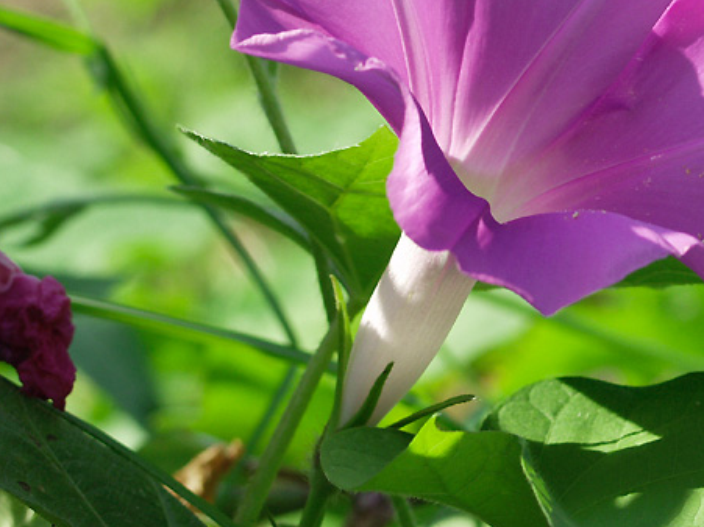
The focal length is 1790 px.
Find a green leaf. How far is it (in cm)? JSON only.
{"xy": [330, 201], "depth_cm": 18.5}
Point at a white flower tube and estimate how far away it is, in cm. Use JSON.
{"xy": [403, 325], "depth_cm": 18.1}
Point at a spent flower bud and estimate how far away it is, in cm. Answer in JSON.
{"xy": [0, 315], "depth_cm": 18.5}
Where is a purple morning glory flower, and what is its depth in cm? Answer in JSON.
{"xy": [551, 75], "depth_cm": 18.8}
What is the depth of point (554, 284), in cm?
15.8
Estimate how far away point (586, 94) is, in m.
0.187
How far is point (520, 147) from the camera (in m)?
0.189
